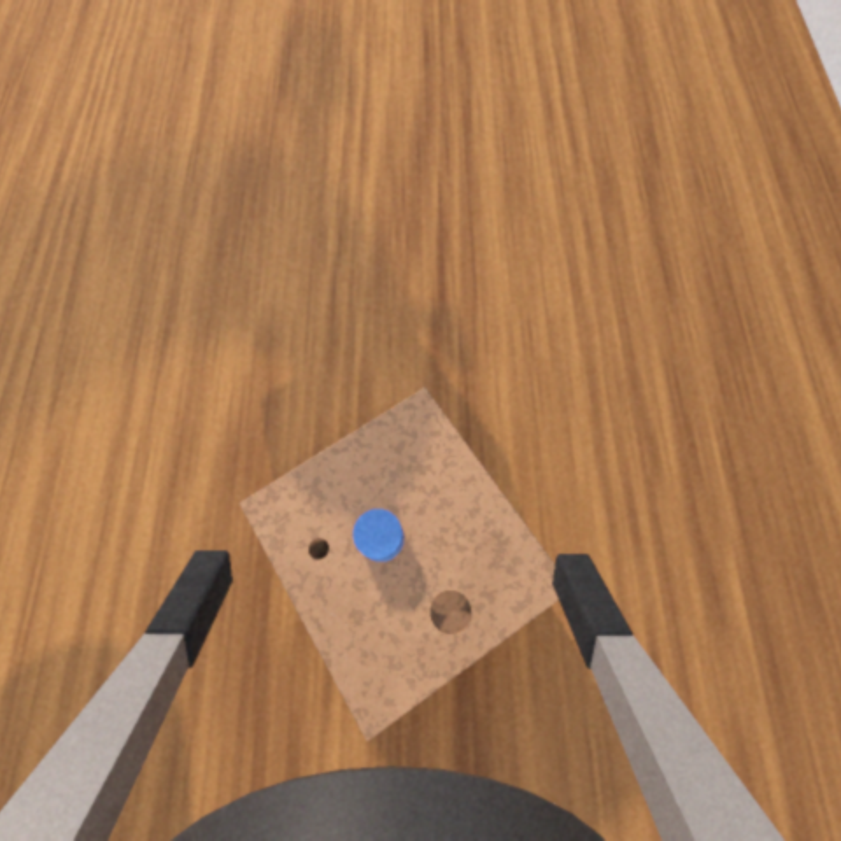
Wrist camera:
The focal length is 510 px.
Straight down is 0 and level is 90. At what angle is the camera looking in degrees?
20

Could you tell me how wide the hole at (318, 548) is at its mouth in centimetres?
0.8

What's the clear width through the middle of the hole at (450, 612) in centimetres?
1.4

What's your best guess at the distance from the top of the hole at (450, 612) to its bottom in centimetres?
0.5

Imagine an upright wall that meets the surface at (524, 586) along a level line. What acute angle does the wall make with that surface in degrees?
90

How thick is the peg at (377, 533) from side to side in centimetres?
1.7

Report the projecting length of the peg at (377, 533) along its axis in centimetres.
1.3

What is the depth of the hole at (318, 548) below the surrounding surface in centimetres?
1.2

